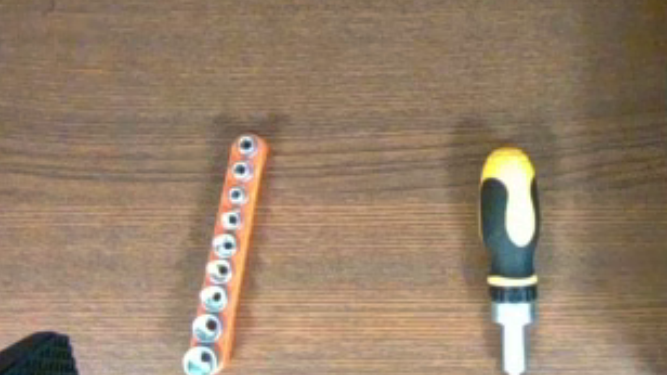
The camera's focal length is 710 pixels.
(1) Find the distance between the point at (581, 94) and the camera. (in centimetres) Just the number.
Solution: 37
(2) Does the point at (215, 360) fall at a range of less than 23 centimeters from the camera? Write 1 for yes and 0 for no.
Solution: 0
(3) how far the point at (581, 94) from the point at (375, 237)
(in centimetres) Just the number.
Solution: 13
